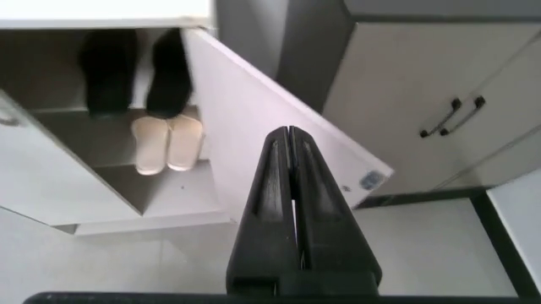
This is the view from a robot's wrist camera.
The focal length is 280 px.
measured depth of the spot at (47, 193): 69.3 cm
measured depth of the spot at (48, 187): 66.7 cm
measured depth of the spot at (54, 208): 78.6 cm
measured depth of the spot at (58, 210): 80.3 cm
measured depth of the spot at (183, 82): 51.6 cm
